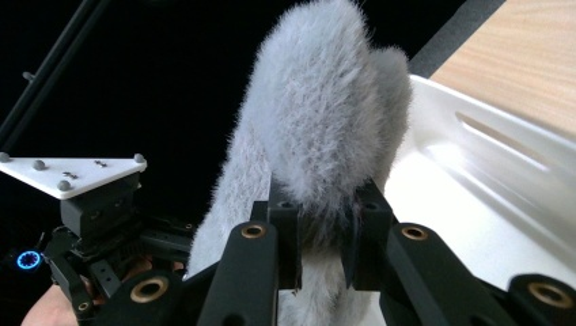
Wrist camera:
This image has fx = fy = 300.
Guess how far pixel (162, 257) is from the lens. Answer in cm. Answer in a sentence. From the viewpoint of this photo, pixel (162, 257) is 24.4 cm away.
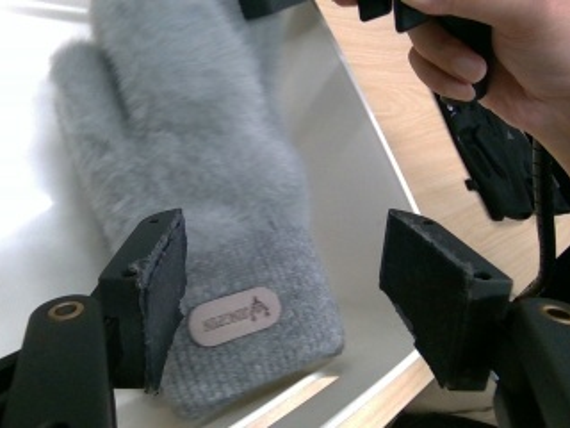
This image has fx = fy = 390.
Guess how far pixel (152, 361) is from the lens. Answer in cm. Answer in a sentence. From the viewpoint of this photo, pixel (152, 361) is 7.2 cm away.
